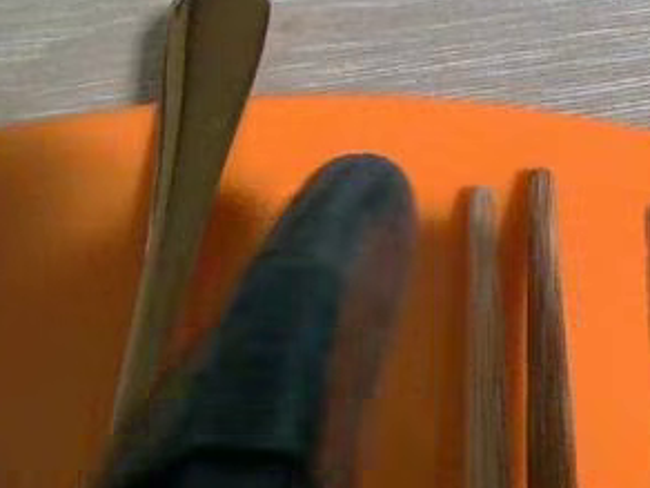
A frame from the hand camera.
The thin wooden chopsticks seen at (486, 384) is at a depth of 133 millimeters.
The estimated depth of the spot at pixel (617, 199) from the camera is 149 millimeters.
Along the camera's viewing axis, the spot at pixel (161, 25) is 202 millimeters out.
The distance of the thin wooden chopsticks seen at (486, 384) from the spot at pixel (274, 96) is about 69 millimeters.
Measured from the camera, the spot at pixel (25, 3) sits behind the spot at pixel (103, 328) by 64 millimeters.
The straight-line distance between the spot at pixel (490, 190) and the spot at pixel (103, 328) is 67 millimeters.
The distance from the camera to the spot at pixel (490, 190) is 153 millimeters.
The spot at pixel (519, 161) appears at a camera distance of 155 millimeters.
